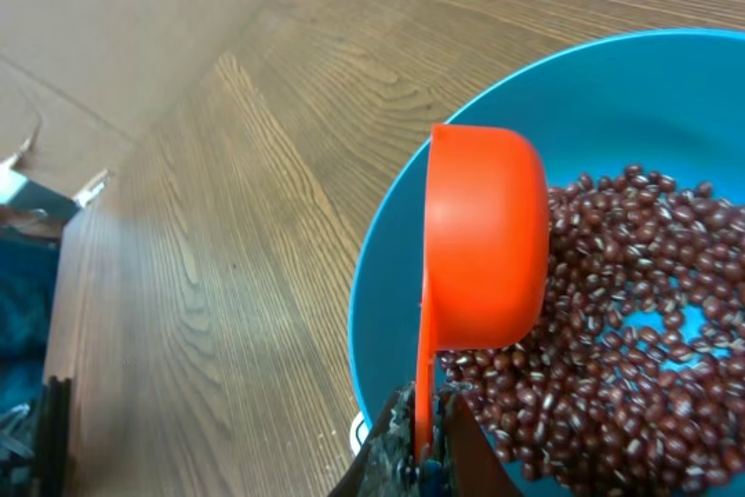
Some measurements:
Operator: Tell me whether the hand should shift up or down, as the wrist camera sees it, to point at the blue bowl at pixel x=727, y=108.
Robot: up
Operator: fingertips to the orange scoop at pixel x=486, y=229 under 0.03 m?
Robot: No.
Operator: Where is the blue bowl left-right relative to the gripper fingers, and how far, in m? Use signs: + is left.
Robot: -0.098
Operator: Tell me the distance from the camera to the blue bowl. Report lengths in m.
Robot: 0.151
